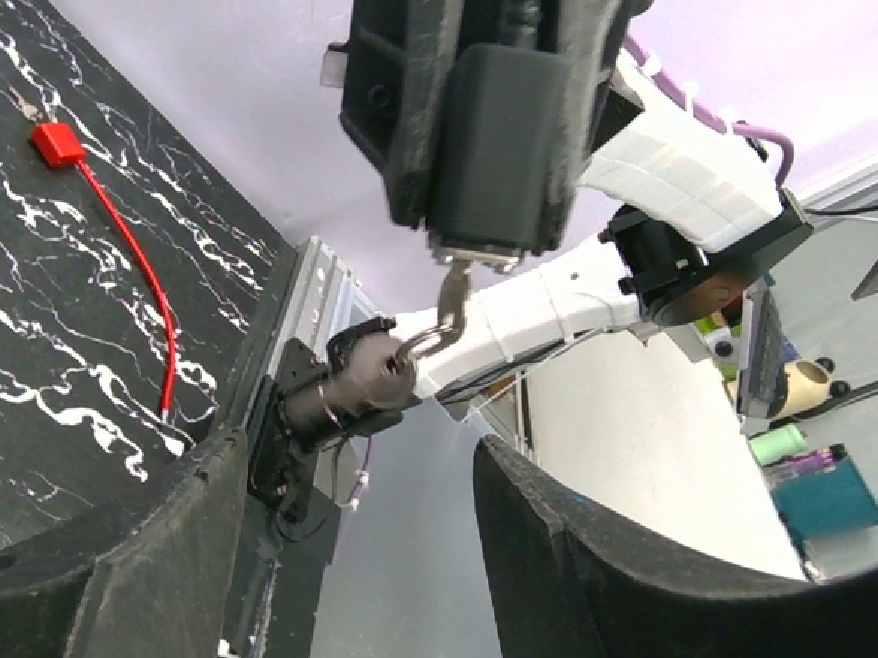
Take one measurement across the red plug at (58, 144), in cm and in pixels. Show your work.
Actual span ≈ 3.8 cm
Endpoints: (45, 123), (72, 164)
Span in pixels = √((72 - 45)² + (164 - 123)²) = 49 px
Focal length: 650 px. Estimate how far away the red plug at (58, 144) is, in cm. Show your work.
Distance from the camera = focal length · actual span / span in pixels = 650 · 3.8 / 49 = 50.4 cm
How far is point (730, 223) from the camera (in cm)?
40.6
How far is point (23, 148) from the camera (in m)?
0.519
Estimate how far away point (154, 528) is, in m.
0.087
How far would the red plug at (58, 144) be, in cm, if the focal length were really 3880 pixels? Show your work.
Distance from the camera = focal length · actual span / span in pixels = 3880 · 3.8 / 49 = 300.9 cm
